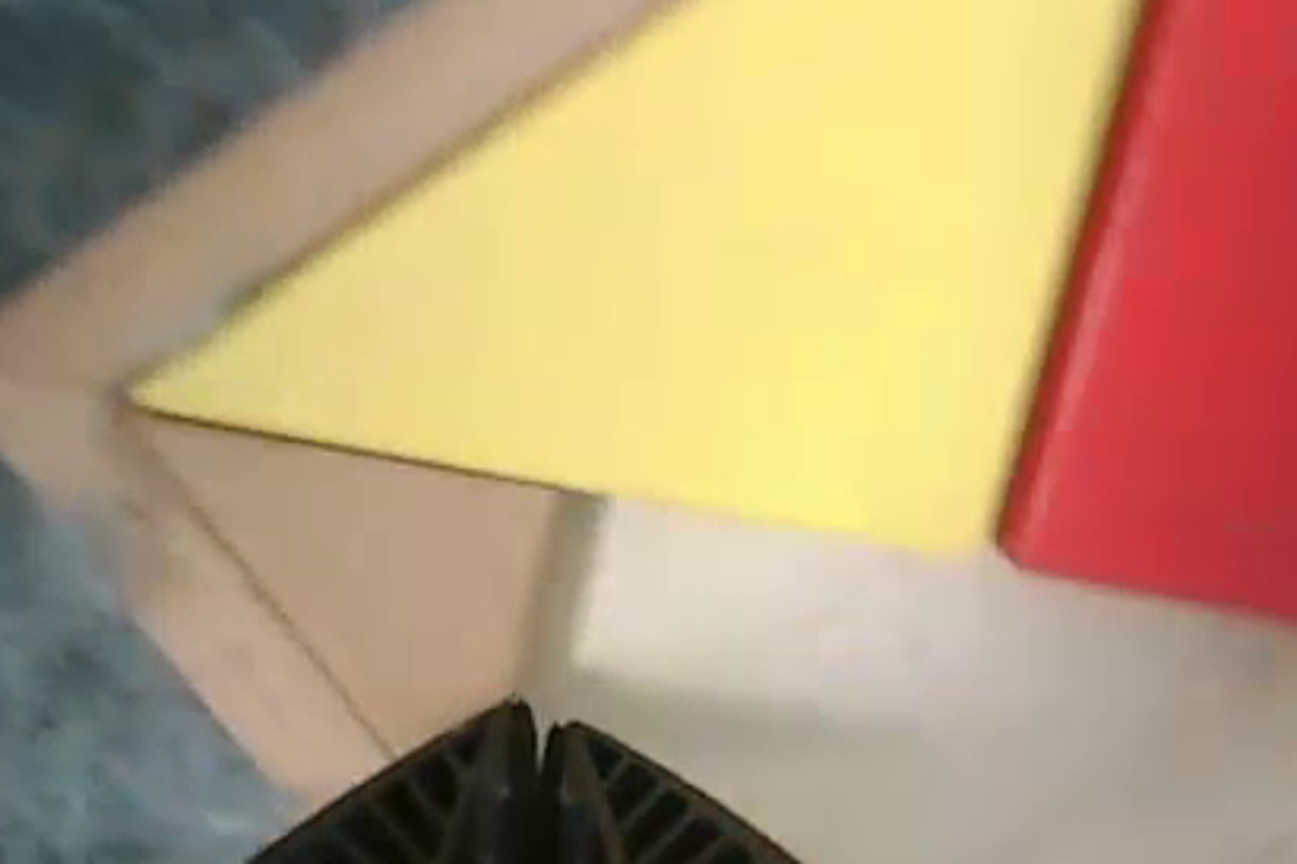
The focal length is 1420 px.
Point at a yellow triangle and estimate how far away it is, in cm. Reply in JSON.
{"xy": [748, 270], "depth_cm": 11.4}
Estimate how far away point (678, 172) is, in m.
0.112
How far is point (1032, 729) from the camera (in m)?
0.134
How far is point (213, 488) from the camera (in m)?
0.118
